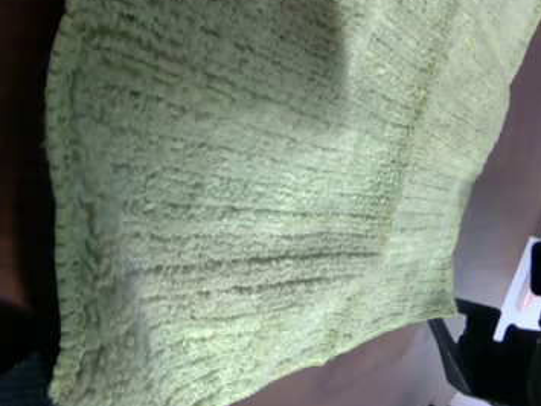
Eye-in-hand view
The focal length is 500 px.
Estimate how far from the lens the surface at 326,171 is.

Approx. 15.5 centimeters

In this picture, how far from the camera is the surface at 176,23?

Approx. 8.9 centimeters

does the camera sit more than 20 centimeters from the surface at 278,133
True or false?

False

